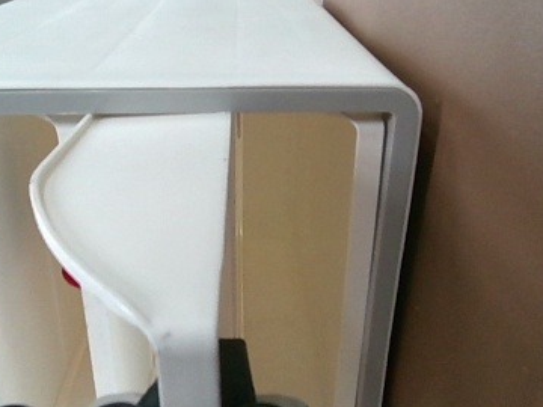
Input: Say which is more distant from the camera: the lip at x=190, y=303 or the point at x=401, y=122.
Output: The point at x=401, y=122
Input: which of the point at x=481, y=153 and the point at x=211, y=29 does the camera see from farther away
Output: The point at x=211, y=29
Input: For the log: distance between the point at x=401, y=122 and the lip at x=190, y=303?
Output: ~0.149m
